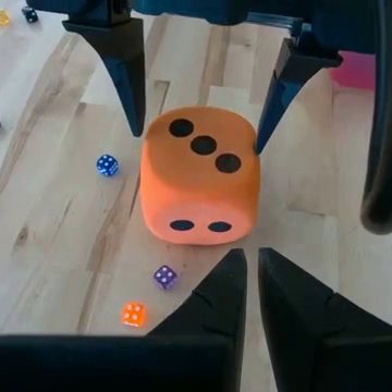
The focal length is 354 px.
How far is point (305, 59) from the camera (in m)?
0.185
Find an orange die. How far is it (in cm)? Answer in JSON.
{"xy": [195, 186], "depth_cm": 22.2}
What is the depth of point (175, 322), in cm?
6.1
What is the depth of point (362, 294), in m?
0.271
